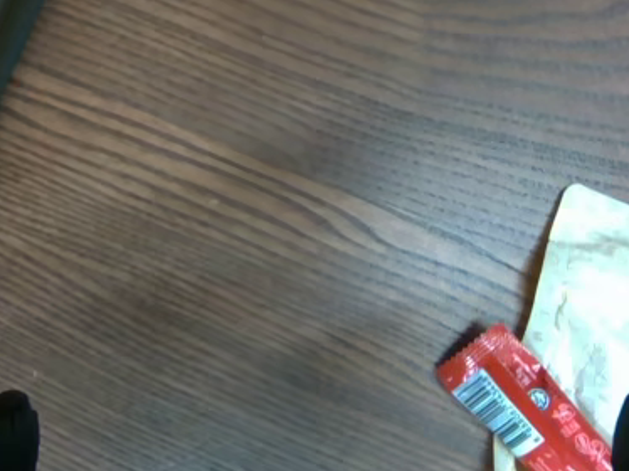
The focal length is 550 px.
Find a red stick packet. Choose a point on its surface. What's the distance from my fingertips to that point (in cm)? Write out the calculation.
Where the fingertips would meet: at (312, 424), depth ≈ 9.5 cm
Red stick packet: at (493, 377), depth ≈ 20.6 cm
Forward = object depth − fingertip depth = 20.6 − 9.5 = 11.1 cm
Right of the fingertips ≈ 6.7 cm
Down from the fingertips ≈ 2.2 cm
Straight-line distance = √(forward² + right² + down²) = √(11.1² + 6.7² + 2.2²) = 13.2 cm
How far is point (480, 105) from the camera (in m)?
0.225
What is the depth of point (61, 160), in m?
0.228
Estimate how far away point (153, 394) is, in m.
0.222
